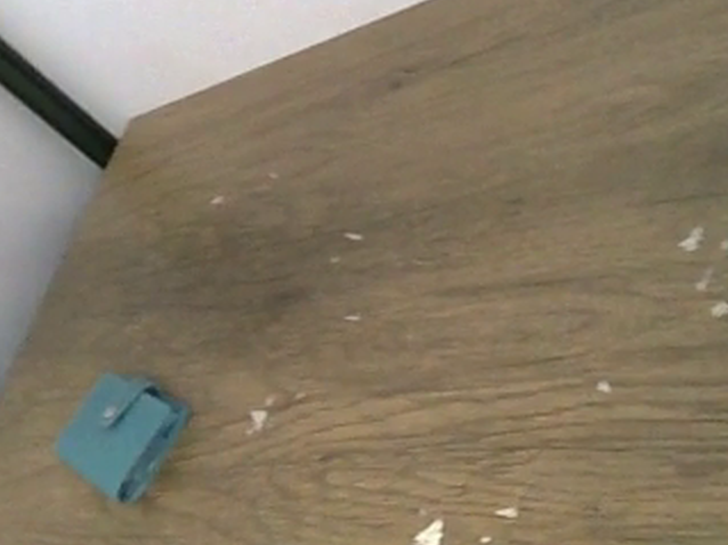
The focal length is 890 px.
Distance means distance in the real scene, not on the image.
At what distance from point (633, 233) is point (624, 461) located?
129mm

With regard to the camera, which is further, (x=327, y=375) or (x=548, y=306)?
(x=327, y=375)

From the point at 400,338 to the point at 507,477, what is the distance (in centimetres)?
12.4

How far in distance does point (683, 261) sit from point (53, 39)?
68.4 centimetres

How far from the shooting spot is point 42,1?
0.84 metres

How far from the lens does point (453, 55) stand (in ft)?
2.18

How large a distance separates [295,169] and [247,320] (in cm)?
14.1

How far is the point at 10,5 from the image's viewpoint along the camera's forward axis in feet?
2.81

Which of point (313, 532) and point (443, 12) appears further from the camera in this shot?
point (443, 12)

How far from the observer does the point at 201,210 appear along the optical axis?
29.61 inches

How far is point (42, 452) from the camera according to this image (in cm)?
68.8

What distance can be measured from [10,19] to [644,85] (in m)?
0.64

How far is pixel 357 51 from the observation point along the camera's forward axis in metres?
0.75

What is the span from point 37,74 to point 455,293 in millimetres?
607

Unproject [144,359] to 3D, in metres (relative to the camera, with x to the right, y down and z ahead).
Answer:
(-0.169, 0.067, 0.676)

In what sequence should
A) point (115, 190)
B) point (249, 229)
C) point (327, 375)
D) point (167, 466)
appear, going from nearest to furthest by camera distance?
point (327, 375), point (167, 466), point (249, 229), point (115, 190)

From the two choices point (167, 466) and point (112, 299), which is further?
point (112, 299)

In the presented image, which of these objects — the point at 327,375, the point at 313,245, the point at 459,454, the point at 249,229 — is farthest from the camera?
the point at 249,229

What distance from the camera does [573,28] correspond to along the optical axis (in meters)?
0.60

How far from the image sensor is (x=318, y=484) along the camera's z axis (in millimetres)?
499

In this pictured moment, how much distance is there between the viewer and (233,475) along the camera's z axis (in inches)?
21.39

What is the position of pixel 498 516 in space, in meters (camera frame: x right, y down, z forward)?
(0.063, 0.116, 0.420)

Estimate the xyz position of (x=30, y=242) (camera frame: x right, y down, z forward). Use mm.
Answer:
(-349, -31, 915)
